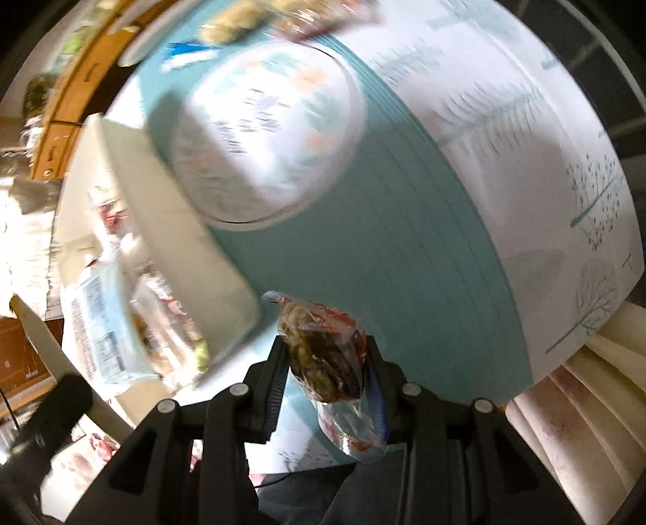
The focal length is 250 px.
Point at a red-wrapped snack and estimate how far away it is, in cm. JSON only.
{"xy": [326, 341], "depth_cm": 10.6}
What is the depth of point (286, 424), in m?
0.222
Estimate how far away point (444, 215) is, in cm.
18.6
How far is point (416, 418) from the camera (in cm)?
6.3
